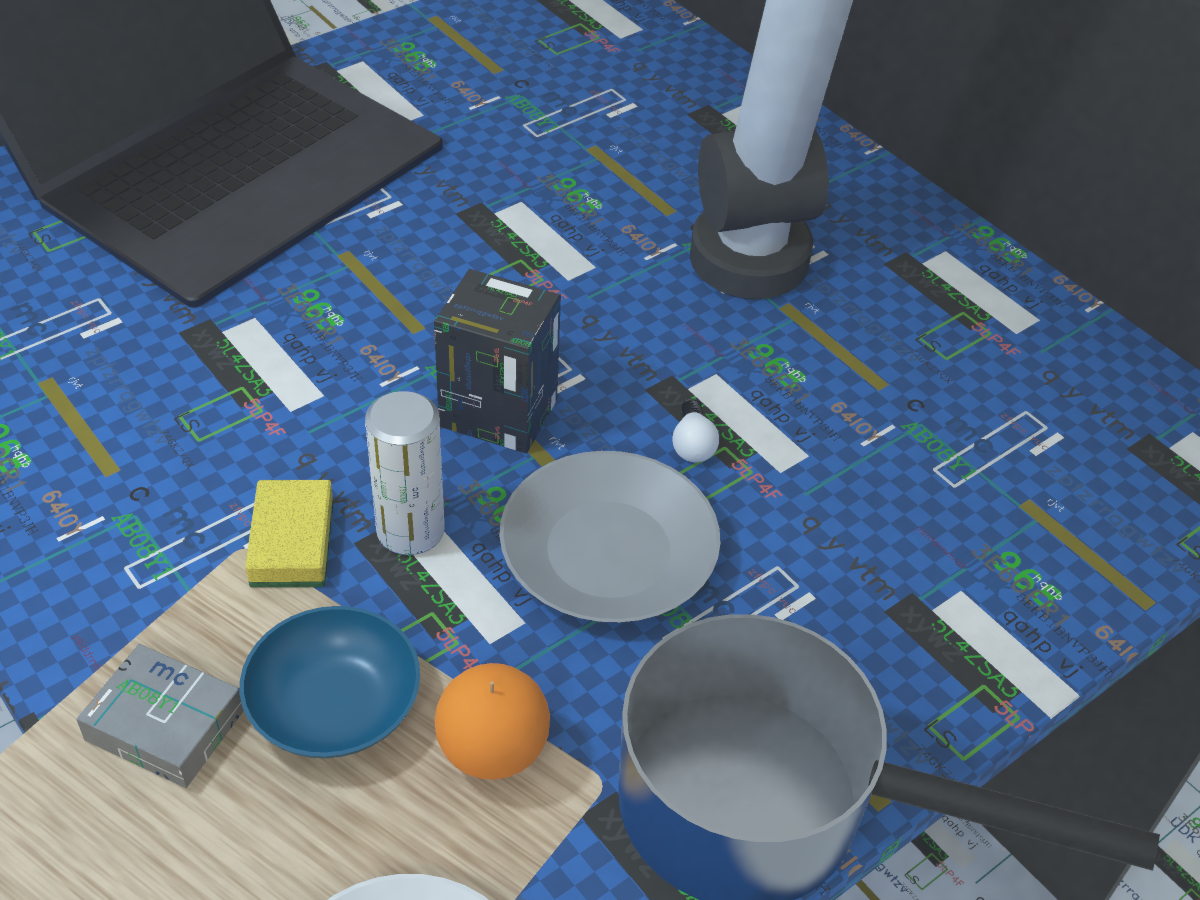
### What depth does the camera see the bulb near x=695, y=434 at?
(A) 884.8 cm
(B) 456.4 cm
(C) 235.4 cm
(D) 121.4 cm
D

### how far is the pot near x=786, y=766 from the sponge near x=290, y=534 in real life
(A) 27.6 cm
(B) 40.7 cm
B

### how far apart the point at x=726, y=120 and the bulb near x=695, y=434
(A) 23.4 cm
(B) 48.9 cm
B

